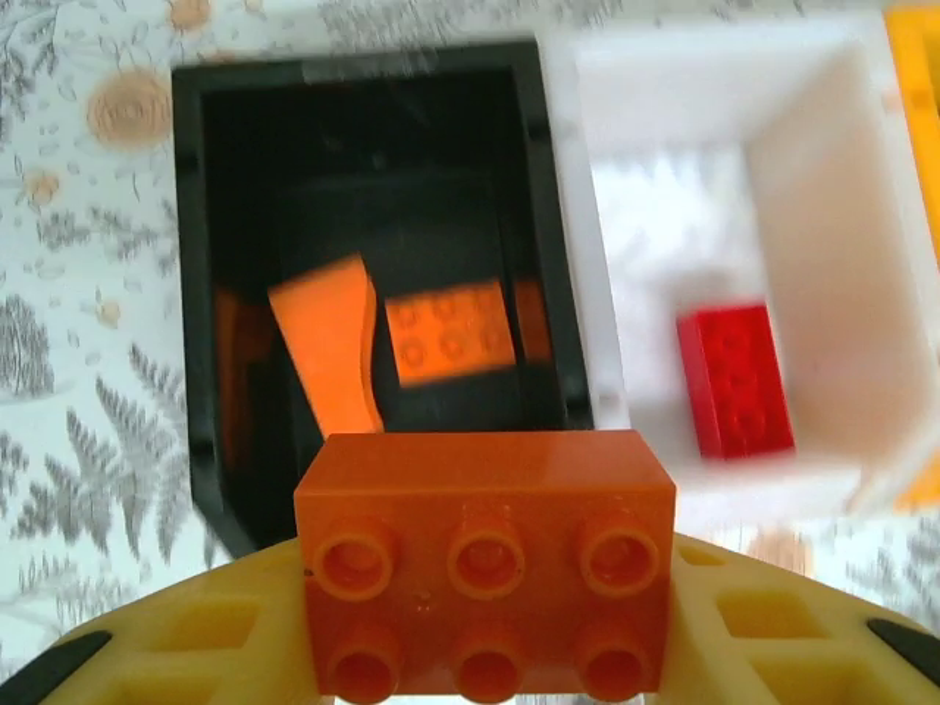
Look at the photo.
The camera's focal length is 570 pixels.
If every pixel's x is replaced by image width minus x, does the red block at pixel (726, 344) then sit to the right or left of the orange brick at pixel (485, 566)? left
In a horizontally mirrored copy of this shot, the orange brick at pixel (485, 566) sits on which side of the red block at pixel (726, 344), right or left? right
In a Cartesian frame with y pointing up over the image, would subtracting the y of the red block at pixel (726, 344) from the y of the orange brick at pixel (485, 566) give a positive or negative number? negative
If you convert top-origin pixel y to y-up coordinates using y' = height - y, which has the smaller y', the red block at pixel (726, 344) or the orange brick at pixel (485, 566)? the orange brick
With one ping from a sonar on the camera, would it pick up the echo off the red block at pixel (726, 344) before the one off the orange brick at pixel (485, 566)? no
If the white translucent bin at pixel (736, 160) is the target, which direction of camera turn would correct the aim, left or right? right
